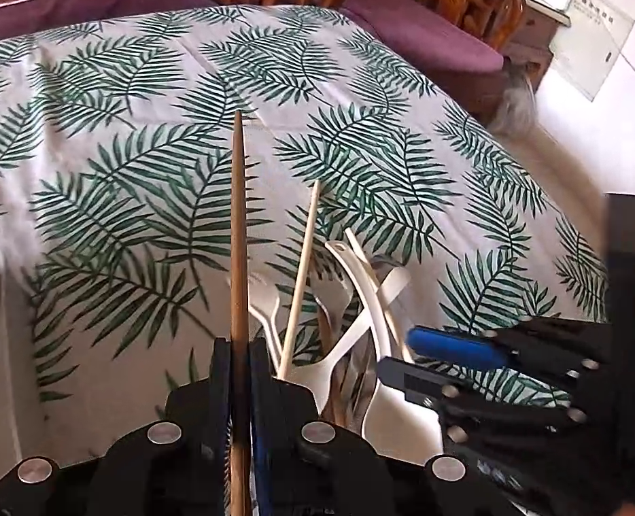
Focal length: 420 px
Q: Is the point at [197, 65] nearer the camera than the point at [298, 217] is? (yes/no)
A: No
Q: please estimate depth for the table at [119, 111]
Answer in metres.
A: About 0.338 metres
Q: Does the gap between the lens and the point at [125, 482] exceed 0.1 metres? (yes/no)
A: No
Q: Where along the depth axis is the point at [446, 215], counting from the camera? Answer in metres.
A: About 0.363 metres
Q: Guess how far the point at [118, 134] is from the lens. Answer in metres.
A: About 0.318 metres
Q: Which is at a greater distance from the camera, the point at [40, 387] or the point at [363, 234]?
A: The point at [363, 234]
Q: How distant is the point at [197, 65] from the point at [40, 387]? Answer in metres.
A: About 0.371 metres
